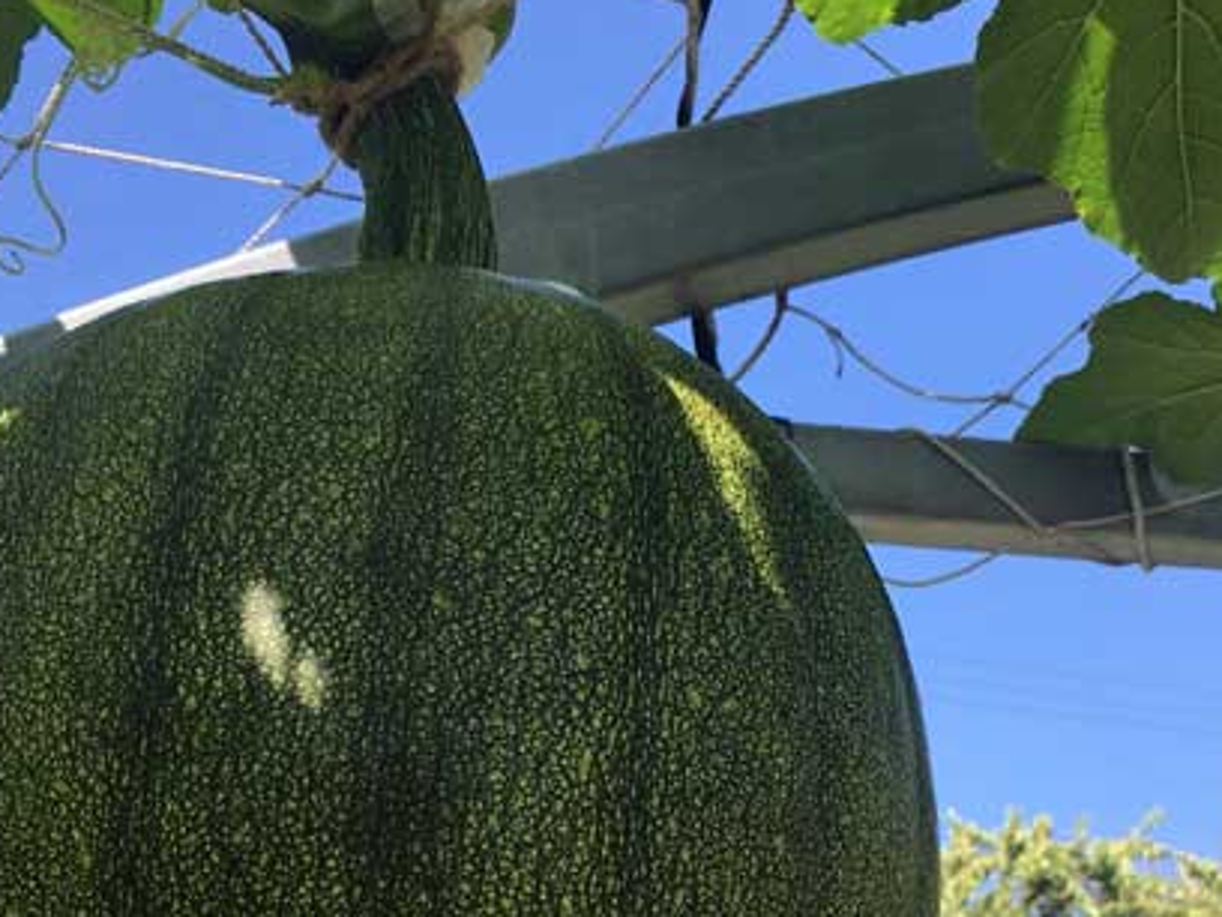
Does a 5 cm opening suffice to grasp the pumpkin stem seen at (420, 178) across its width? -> yes
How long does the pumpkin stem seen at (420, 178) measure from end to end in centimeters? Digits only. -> 4.5
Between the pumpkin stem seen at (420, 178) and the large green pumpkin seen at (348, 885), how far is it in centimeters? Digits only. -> 19.5
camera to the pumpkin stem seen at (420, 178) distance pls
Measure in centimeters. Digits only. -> 72.7
